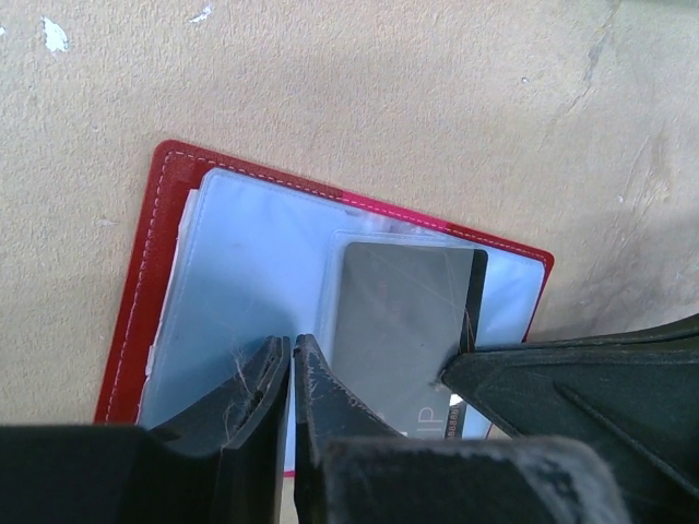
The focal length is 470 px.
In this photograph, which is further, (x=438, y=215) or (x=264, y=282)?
(x=438, y=215)

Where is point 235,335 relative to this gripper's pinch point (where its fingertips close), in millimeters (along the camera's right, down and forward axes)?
(-17, -3, -2)

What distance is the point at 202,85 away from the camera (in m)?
0.127

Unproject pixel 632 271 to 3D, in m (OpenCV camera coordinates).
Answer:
(0.136, 0.005, 0.235)

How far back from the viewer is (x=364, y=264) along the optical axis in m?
0.159

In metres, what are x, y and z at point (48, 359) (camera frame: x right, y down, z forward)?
(-0.084, 0.027, 0.124)

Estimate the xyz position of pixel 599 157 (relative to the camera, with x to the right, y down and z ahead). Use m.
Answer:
(0.105, -0.044, 0.206)

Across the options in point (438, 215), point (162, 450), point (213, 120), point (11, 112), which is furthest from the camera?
point (438, 215)

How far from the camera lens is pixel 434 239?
17.2 cm

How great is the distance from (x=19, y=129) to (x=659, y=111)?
245 millimetres

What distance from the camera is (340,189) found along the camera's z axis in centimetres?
15.3

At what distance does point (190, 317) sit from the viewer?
0.454 feet

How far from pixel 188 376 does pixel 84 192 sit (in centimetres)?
6.2

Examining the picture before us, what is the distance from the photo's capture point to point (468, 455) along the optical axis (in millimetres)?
32

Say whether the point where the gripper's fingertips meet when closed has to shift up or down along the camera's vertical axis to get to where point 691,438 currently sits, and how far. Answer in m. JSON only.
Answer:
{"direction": "down", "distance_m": 0.026}

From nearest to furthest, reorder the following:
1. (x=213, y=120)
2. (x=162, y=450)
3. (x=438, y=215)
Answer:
(x=162, y=450) < (x=213, y=120) < (x=438, y=215)

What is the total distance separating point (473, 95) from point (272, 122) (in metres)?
0.075

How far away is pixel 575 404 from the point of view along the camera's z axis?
162 mm

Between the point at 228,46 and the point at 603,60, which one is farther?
the point at 603,60

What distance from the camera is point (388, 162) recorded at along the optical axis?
0.159 metres

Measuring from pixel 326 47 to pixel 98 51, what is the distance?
6.3 cm

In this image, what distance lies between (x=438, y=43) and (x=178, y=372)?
0.445 ft

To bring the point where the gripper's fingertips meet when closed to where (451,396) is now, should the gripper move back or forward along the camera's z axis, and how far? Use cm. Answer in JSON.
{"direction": "forward", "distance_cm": 4.0}

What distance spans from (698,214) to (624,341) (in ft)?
0.427

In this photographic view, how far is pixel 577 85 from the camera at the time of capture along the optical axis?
7.50 inches

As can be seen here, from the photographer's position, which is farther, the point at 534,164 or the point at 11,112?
the point at 534,164

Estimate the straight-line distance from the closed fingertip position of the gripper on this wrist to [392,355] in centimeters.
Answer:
4.2
